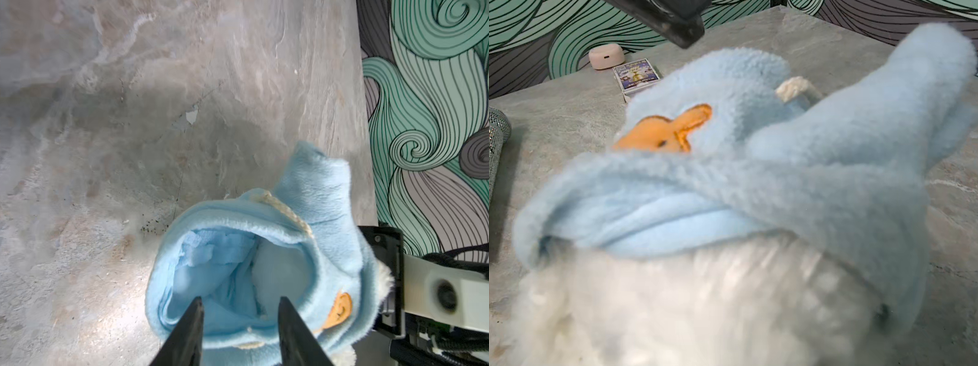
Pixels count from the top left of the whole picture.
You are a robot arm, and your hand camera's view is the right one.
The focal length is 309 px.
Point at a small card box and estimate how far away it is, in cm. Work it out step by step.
Location: (637, 75)
Endpoints: (619, 85), (655, 67)
Apparent size = sqrt((655 - 619)^2 + (85 - 67)^2) = 40 px
Actual size ≈ 6.4 cm
Depth = focal length * actual size / apparent size = 309 * 6.4 / 40 = 49.4 cm
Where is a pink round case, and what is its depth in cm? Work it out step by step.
Location: (605, 55)
Endpoints: (589, 61), (623, 52)
Apparent size = sqrt((623 - 589)^2 + (61 - 52)^2) = 35 px
Actual size ≈ 6.1 cm
Depth = focal length * actual size / apparent size = 309 * 6.1 / 35 = 53.9 cm
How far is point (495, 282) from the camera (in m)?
0.272
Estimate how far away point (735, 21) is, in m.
0.658
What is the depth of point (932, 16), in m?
0.485
